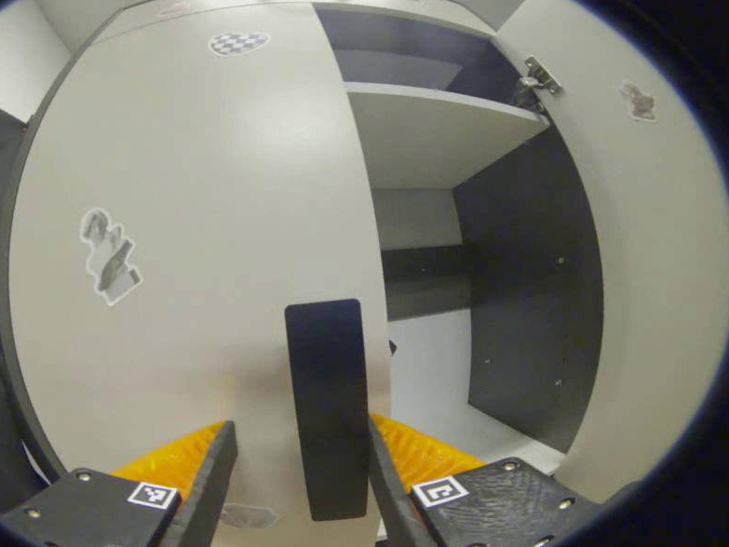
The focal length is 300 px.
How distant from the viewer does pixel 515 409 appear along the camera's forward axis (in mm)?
366

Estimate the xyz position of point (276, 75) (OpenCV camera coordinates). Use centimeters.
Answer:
(-5.1, -15.8, 16.0)

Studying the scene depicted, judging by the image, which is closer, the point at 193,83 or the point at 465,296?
the point at 193,83

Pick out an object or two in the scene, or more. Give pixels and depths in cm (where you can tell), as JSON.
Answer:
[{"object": "hinge", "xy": [536, 80]}, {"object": "pale shelf", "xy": [435, 133], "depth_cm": 30.4}]

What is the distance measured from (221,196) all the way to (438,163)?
1.144 feet

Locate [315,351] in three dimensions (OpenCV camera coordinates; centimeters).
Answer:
(-1.8, 3.5, 11.2)

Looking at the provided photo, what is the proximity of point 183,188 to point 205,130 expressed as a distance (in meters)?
0.05

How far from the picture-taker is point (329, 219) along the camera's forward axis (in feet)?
0.51

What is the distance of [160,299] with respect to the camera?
128mm

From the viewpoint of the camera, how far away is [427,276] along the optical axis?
20.73 inches

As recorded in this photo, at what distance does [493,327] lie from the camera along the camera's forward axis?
43.4cm

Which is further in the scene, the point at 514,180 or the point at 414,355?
the point at 414,355

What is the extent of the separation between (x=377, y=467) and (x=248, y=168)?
18.1cm

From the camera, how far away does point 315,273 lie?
5.90 inches

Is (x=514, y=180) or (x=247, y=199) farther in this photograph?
(x=514, y=180)

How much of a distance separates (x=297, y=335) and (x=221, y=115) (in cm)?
15.8

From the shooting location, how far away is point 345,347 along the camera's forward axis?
0.12 metres

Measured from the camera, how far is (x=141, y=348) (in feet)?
0.40
